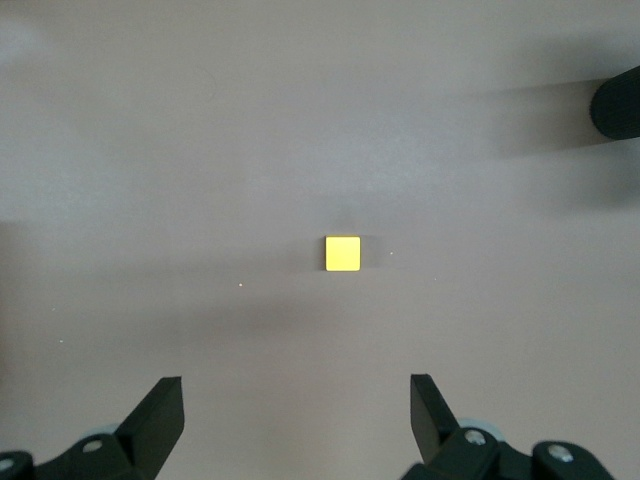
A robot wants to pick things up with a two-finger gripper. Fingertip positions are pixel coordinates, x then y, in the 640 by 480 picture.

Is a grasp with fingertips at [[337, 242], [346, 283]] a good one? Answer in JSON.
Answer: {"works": false, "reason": "finger_hits_object"}

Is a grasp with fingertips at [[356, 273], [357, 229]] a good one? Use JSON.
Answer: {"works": true}

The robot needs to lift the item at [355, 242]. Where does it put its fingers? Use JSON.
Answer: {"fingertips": [[320, 252], [364, 251]]}

